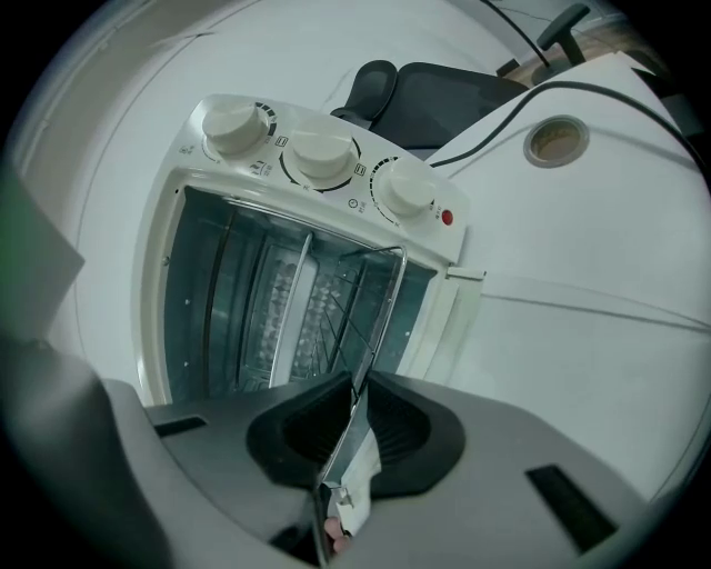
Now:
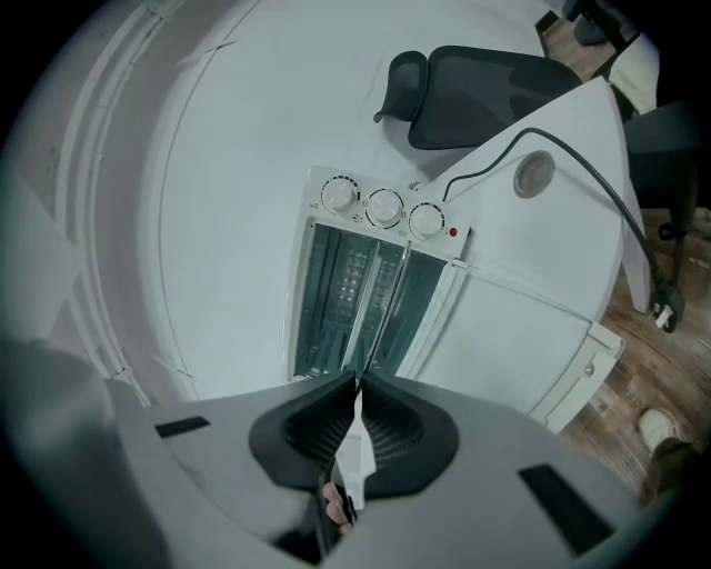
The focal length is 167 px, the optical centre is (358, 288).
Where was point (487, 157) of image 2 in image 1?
[467, 141]
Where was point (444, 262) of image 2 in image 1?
[432, 273]
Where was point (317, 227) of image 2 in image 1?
[187, 195]
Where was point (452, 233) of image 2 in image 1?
[446, 220]
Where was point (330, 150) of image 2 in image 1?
hidden
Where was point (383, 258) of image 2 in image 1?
[319, 271]
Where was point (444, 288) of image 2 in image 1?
[436, 319]
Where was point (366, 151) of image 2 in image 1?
hidden
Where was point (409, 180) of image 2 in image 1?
hidden
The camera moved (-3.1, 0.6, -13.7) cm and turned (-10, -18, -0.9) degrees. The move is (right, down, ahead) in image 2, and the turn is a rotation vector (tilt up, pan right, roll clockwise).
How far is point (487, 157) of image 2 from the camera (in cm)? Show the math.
In image 1: (467, 141)
Lens distortion: too large to triangulate
Depth ≈ 21.1 cm
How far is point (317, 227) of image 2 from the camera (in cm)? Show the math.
In image 1: (187, 195)
Lens distortion: too large to triangulate
Depth ≈ 23.9 cm
